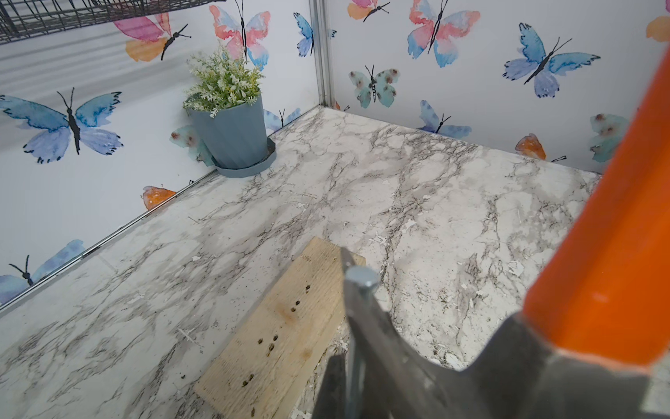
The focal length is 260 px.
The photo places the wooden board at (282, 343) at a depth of 26.1 centimetres.
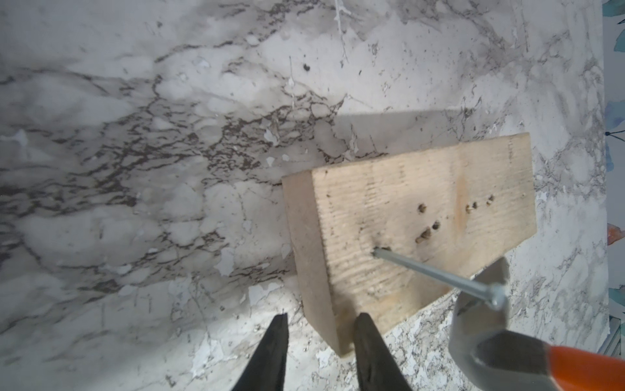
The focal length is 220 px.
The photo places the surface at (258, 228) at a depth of 11.6 centimetres.
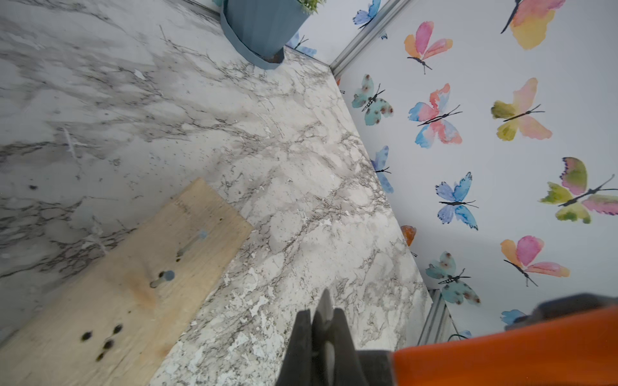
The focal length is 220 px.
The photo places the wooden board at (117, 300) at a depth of 15.7 centimetres.
